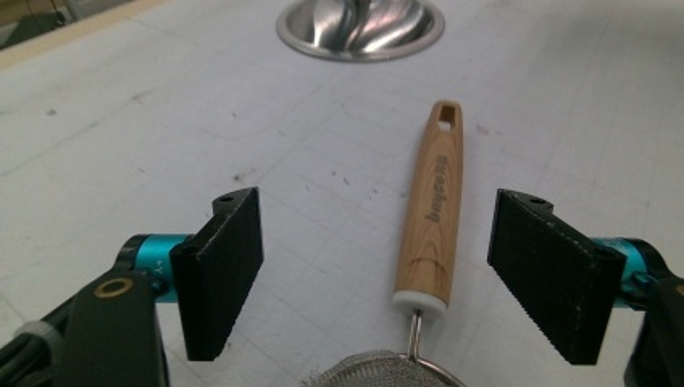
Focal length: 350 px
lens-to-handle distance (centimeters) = 15.0
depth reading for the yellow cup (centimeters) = not in view
